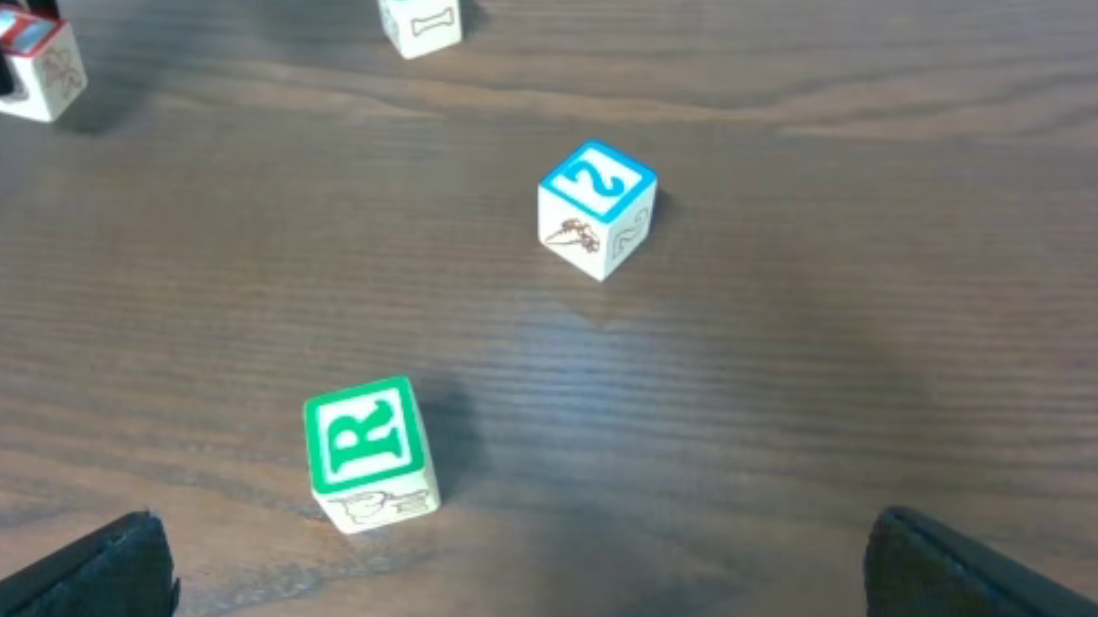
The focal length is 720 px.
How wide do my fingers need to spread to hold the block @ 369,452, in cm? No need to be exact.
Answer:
Something like 3cm.
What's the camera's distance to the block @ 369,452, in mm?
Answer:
Roughly 187mm from the viewpoint.
